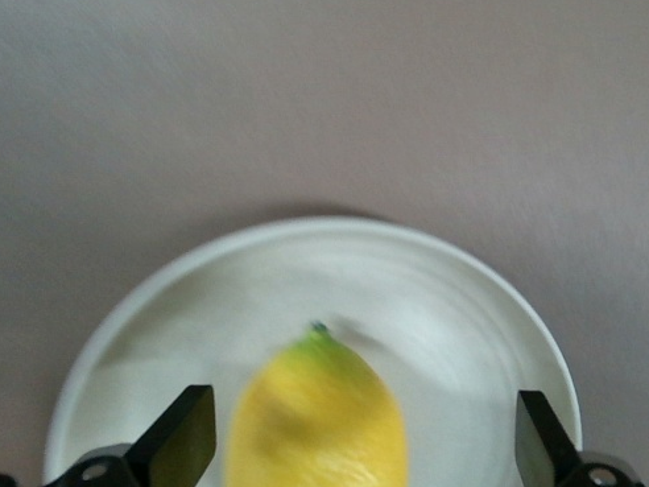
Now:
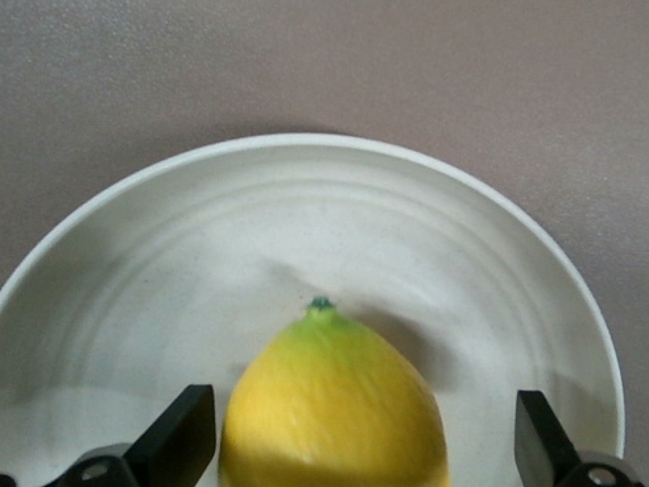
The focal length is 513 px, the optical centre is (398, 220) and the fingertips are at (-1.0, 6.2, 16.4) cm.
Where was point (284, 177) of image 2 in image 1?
[304, 250]
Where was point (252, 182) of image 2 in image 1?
[276, 253]
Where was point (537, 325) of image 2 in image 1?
[506, 350]
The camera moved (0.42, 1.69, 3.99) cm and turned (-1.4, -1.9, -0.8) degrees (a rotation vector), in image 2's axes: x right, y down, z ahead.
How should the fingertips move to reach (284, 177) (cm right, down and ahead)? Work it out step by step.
In image 1: (304, 250)
Lens distortion: small
Without the rotation = (304, 250) rotated by (1.4, 1.9, 0.8) degrees = (321, 236)
Parallax in y = 236 - 177 = 59 px
Pixels from centre = 236 - 220 = 16 px
Depth = (focal length * move down - pixels from centre * move ahead) / parallax = (513 * 1.69 - 16 * 3.99) / 59 = (866.97 - 63.84) / 59 = 803.13 / 59 = 13.6 cm
Right of the camera = (x - centre x) * depth / focal length = (284 - 398) * 13.6 / 513 = -3.0 cm
Down from the camera = (y - centre y) * depth / focal length = (177 - 220) * 13.6 / 513 = -1.1 cm
From the fingertips = (right, down, depth) - fingertips = (-3.0, -1.1, 13.6) - (-1.0, 6.2, 16.4) = (-2.0, -7.3, -2.8) cm
Is that point where the fingertips would close? no
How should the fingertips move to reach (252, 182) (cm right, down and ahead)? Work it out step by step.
In image 1: (276, 253)
Lens distortion: small
Without the rotation = (276, 253) rotated by (1.4, 1.9, 0.8) degrees = (294, 239)
Parallax in y = 239 - 182 = 57 px
Pixels from centre = 239 - 220 = 19 px
Depth = (focal length * move down - pixels from centre * move ahead) / parallax = (513 * 1.69 - 19 * 3.99) / 57 = (866.97 - 75.81) / 57 = 791.16 / 57 = 13.9 cm
Right of the camera = (x - centre x) * depth / focal length = (252 - 398) * 13.9 / 513 = -4.0 cm
Down from the camera = (y - centre y) * depth / focal length = (182 - 220) * 13.9 / 513 = -1.0 cm
From the fingertips = (right, down, depth) - fingertips = (-4.0, -1.0, 13.9) - (-1.0, 6.2, 16.4) = (-3.0, -7.2, -2.5) cm
Is that point where the fingertips would close? no
